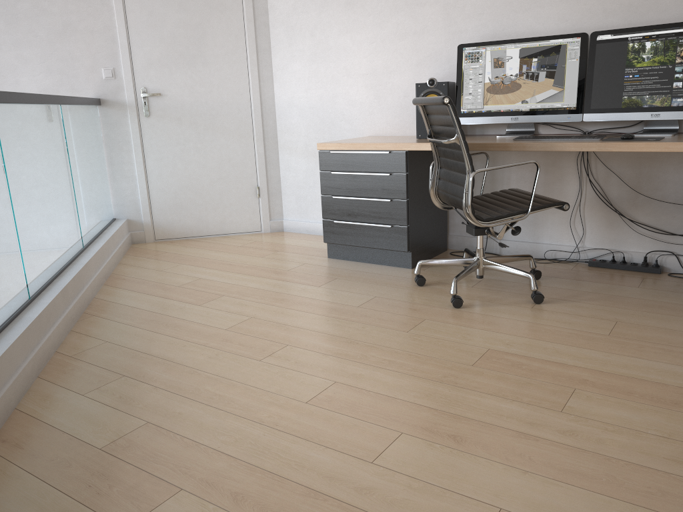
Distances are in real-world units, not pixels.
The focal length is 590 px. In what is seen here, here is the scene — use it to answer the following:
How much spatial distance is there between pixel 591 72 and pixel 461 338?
1.68m

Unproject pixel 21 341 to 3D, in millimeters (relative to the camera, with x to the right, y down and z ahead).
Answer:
(-1206, 323, 2231)

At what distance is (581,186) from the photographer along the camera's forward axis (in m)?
3.41

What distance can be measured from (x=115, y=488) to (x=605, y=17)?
3170 millimetres

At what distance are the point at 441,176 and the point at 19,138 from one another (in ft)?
6.67

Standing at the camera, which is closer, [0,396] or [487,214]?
[0,396]

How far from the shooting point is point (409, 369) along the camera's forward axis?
2.23 m

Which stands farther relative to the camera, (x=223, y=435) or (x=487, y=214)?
(x=487, y=214)

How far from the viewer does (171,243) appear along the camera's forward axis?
456 centimetres

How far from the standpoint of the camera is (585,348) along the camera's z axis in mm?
2340

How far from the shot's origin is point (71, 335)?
2741mm

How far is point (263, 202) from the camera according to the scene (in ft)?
15.4

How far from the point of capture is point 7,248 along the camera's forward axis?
2.41 m

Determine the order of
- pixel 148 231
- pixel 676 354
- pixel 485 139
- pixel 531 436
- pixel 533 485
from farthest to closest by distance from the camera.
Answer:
1. pixel 148 231
2. pixel 485 139
3. pixel 676 354
4. pixel 531 436
5. pixel 533 485

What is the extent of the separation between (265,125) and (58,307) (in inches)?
92.8

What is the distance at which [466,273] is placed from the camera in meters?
2.93

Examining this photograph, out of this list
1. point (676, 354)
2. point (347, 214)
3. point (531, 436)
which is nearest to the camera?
point (531, 436)

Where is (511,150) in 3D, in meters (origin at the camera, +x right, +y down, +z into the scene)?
(0.86, -0.54, 2.99)

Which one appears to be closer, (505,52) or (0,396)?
(0,396)

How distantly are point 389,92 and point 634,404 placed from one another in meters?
2.67

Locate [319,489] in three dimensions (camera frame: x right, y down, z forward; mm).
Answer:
(-59, 617, 1561)

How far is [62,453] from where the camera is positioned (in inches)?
70.4

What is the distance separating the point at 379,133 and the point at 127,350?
2.32 m
